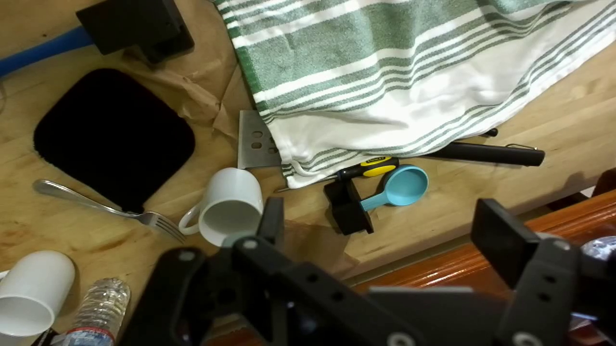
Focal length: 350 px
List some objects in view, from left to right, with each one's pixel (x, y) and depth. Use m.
white mug: [32, 293]; 0.481 m
clear plastic bottle: [97, 321]; 0.526 m
metal fork: [153, 219]; 0.536 m
black plastic part: [157, 27]; 0.365 m
brown paper: [208, 80]; 0.443 m
white mug: [231, 203]; 0.478 m
brown paper: [321, 245]; 0.623 m
striped kitchen towel: [336, 85]; 0.452 m
black plastic part: [347, 213]; 0.548 m
yellow black screwdriver: [377, 166]; 0.531 m
blue measuring spoon: [405, 184]; 0.568 m
black plastic part: [455, 150]; 0.546 m

